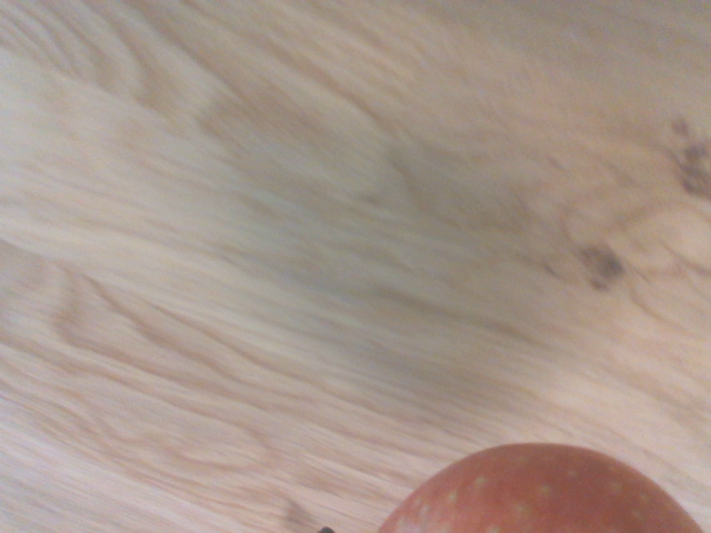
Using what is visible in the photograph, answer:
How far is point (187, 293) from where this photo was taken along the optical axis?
208 mm

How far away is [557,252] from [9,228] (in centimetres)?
16.5

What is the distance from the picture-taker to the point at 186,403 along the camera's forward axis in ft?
0.693

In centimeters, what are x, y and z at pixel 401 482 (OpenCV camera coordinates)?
(1.4, 6.7, 20.5)

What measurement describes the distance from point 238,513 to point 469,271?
0.343 ft

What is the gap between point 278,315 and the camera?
0.204 metres

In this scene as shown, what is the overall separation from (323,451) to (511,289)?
0.247 feet

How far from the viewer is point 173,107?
0.200m

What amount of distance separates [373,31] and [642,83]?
0.074 meters

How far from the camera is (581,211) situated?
189 mm

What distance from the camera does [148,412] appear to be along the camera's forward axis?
0.705 feet

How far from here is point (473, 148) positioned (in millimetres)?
191

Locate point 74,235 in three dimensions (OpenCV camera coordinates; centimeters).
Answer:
(-8.7, -0.7, 20.9)

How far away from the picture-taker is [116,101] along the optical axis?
0.661ft

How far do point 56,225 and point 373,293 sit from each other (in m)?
0.100

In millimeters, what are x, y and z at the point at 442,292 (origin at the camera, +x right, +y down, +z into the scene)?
(25, 9, 197)

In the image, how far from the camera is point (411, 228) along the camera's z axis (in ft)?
0.642
